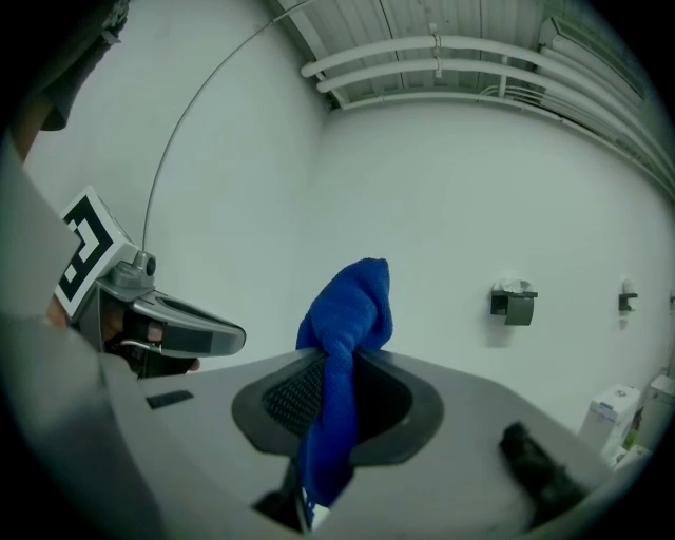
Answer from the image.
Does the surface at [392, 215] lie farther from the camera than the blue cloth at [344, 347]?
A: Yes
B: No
A
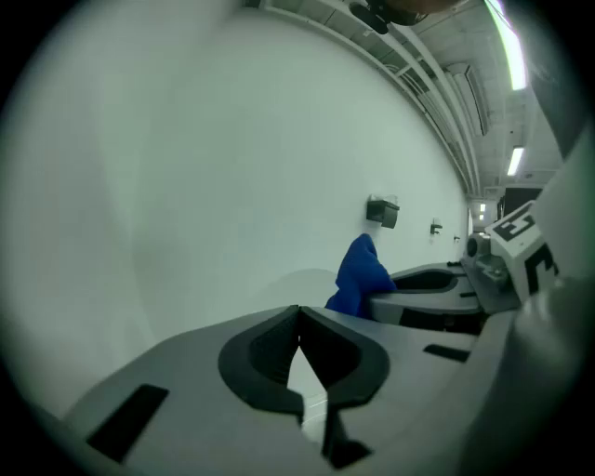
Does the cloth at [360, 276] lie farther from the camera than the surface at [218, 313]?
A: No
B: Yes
A
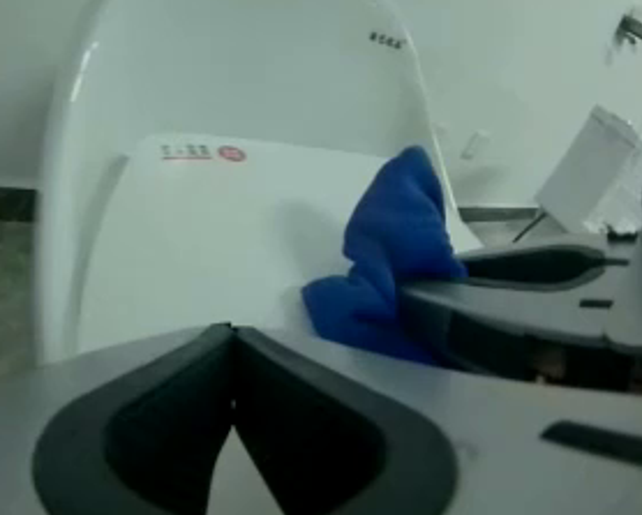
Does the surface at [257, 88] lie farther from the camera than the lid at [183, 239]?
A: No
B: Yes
B
